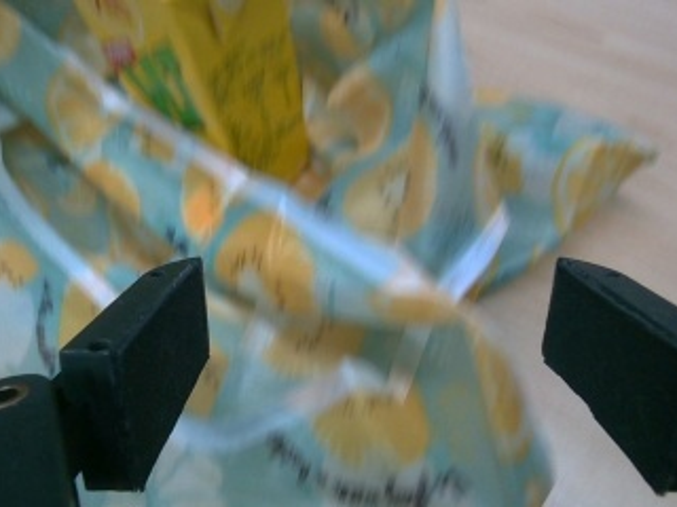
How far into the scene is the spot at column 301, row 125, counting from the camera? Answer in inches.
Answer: ~7.5 in
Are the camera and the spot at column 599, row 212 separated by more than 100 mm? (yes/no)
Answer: Yes
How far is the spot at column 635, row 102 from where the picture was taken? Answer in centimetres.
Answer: ~22.5 cm
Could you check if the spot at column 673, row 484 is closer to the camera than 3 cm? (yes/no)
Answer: No
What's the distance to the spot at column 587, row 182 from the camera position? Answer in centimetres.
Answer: ~17.1 cm
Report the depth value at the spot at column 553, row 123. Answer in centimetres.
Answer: ~17.7 cm
